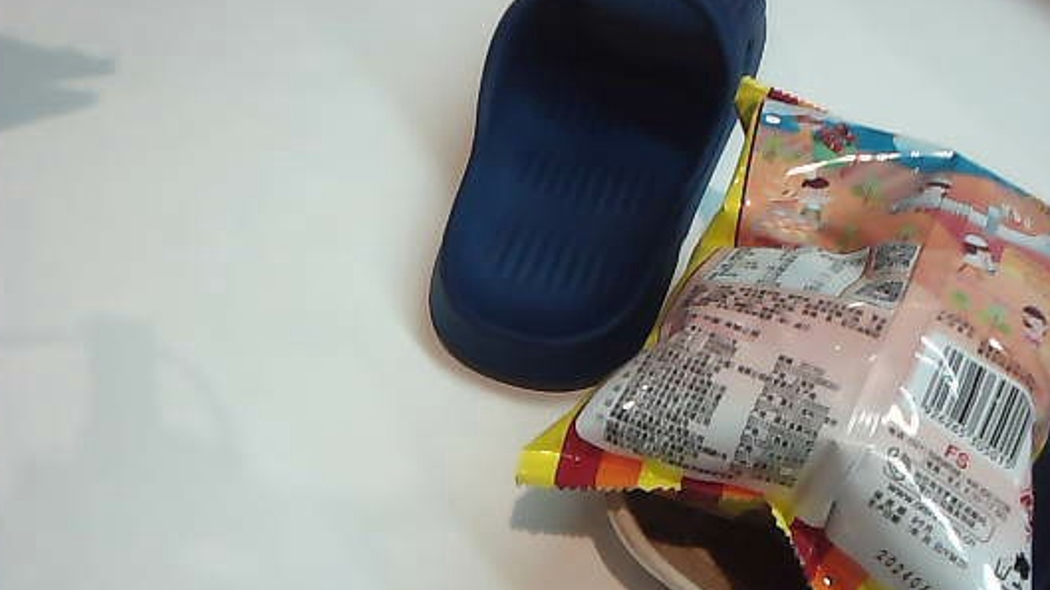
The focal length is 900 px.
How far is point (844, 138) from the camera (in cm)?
29.2
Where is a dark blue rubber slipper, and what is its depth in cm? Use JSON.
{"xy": [618, 60], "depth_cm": 41.6}
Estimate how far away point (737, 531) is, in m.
0.309
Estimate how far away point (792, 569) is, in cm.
30.2
